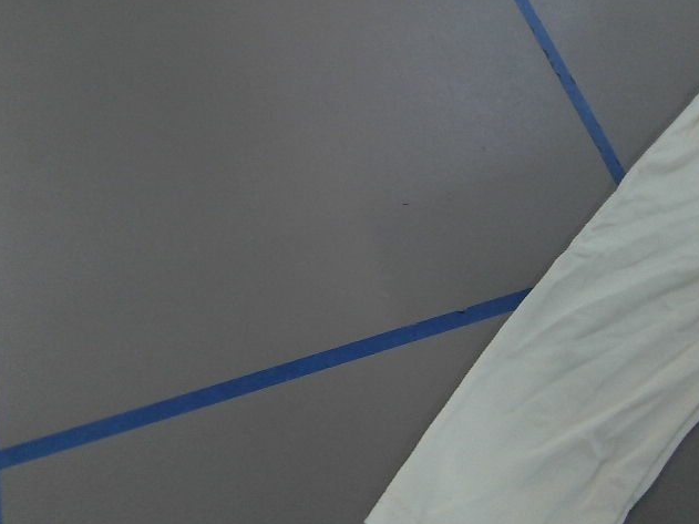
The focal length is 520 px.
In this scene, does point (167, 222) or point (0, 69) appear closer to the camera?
point (167, 222)

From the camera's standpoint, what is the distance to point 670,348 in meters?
0.298

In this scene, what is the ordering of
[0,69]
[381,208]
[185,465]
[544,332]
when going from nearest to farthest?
[185,465], [544,332], [381,208], [0,69]

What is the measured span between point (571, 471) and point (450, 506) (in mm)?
68

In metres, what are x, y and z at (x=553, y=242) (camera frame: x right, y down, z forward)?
(0.128, -0.012, 0.323)

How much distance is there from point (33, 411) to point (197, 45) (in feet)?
0.849

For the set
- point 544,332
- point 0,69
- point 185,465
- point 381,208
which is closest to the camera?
point 185,465

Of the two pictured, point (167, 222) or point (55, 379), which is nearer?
point (55, 379)

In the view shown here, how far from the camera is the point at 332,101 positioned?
354mm

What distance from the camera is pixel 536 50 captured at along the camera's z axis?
1.233 ft

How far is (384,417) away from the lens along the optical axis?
11.10 inches

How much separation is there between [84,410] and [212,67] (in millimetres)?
237

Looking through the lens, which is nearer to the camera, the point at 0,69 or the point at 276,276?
the point at 276,276

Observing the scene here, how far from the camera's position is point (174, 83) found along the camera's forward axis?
13.95 inches

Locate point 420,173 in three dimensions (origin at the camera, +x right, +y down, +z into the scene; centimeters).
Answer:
(4.6, -5.8, 33.6)

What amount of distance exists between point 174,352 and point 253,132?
0.496 feet

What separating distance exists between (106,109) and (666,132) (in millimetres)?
379

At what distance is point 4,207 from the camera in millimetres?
317

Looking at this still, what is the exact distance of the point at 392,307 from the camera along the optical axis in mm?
304

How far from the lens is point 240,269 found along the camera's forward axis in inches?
12.16

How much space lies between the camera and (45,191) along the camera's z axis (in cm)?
32.2

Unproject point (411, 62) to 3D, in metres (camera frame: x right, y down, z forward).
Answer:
(0.044, -0.142, 0.368)

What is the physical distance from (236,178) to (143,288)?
8.9 centimetres
